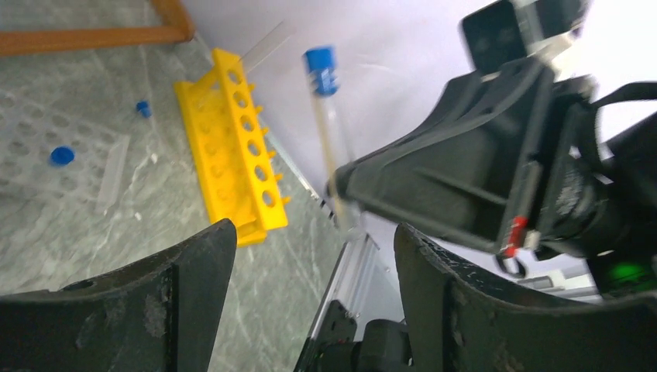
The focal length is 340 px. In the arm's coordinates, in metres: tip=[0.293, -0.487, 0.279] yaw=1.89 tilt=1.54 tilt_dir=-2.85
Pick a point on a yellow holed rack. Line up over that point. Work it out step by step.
Yellow holed rack: at (256, 207)
Where the gripper would land: (88, 323)
Offset right in the picture: about 0.092 m
Offset up in the picture: about 0.131 m
Picture right, in the arm's axes = (cos(yaw), sin(yaw)) = (cos(1.89), sin(1.89)) = (-0.314, 0.949)
Picture up, in the arm's axes = (-sin(yaw), cos(yaw)) = (-0.949, -0.314)
Move = offset right * picture right + offset up * picture up = 0.092 * (-0.314, 0.949) + 0.131 * (-0.949, -0.314) = (-0.153, 0.046) m
Target = tip + move = (0.293, -0.487) + (-0.153, 0.046) = (0.140, -0.441) m
Distance to move = sqrt((-0.153)^2 + 0.046^2) = 0.160 m
Lined up already (within 0.02 m)? 0.160 >= 0.02, so no
